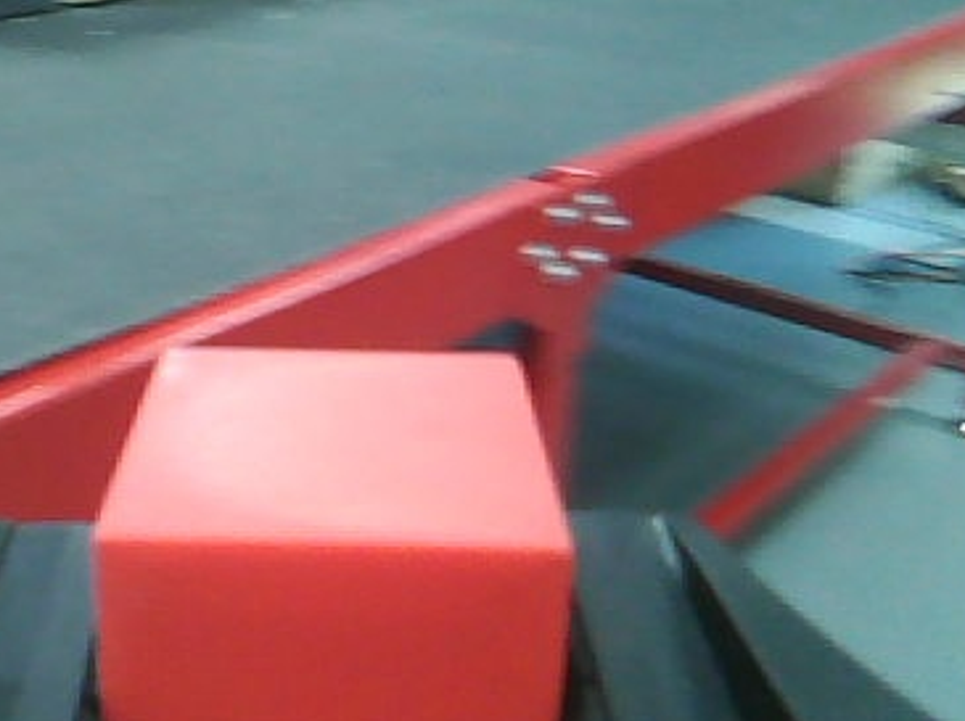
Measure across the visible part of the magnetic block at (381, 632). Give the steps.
Actual span ≈ 3.4 cm
Edge pixels: (102, 626), (567, 636)
Span in pixels = sqrt((567 - 102)^2 + (636 - 626)^2) = 465 px
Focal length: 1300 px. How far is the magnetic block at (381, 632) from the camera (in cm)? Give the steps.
Depth = focal length * actual span / span in pixels = 1300 * 3.4 / 465 = 9.5 cm
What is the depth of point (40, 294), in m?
0.82
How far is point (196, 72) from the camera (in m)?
1.24
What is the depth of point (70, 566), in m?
0.10
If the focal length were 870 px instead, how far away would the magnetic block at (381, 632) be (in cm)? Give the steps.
Depth = focal length * actual span / span in pixels = 870 * 3.4 / 465 = 6.4 cm
